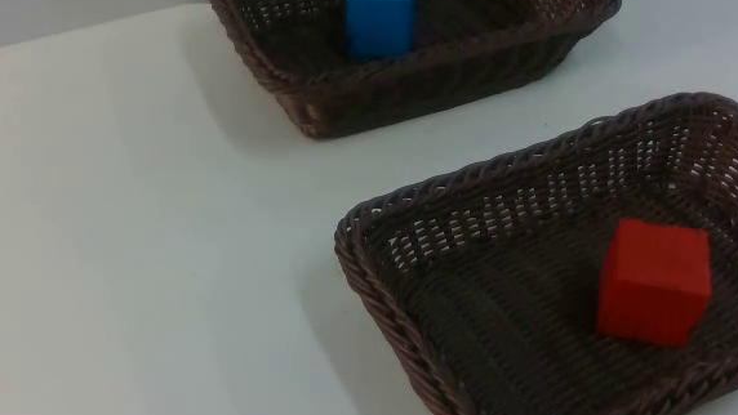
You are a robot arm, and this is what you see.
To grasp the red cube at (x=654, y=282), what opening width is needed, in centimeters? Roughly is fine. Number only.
6

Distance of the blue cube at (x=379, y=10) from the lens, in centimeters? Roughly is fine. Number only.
61

